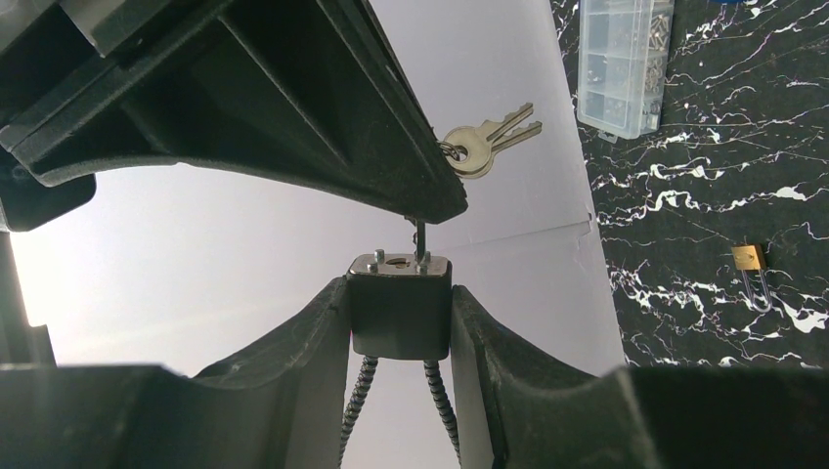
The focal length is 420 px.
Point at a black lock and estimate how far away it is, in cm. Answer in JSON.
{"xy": [398, 287], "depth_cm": 12.9}
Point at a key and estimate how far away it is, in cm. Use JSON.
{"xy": [482, 141], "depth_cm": 12.7}
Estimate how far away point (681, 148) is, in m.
0.520
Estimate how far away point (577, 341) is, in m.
0.778
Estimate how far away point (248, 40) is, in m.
0.097
